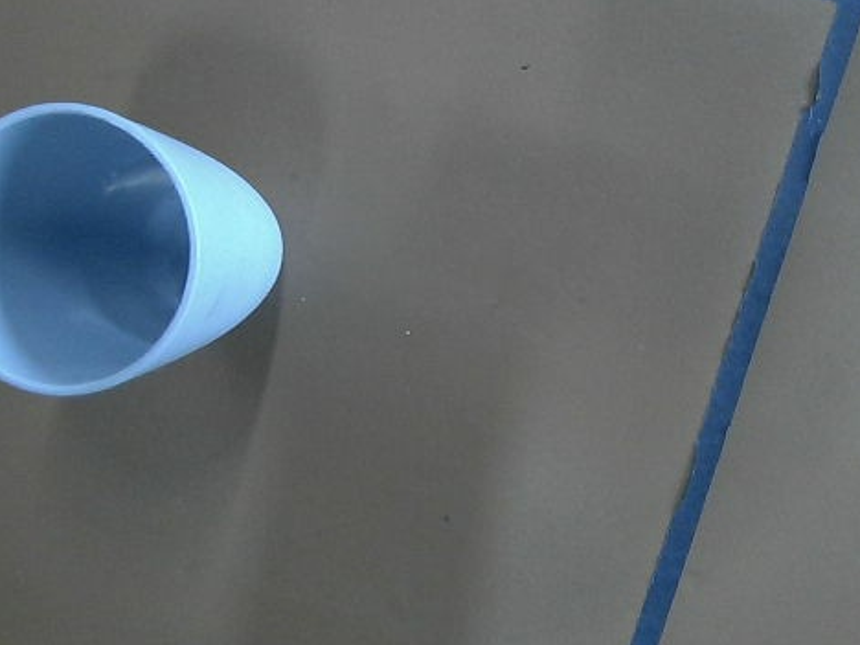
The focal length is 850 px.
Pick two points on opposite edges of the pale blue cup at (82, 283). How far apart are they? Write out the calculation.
Real span ≈ 7.8 cm
Opposite edges: (32, 389), (155, 131)
Span in pixels = √((155 - 32)² + (389 - 131)²) = 286 px
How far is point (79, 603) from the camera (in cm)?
33.9
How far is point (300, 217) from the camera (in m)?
0.329
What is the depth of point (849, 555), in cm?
31.6
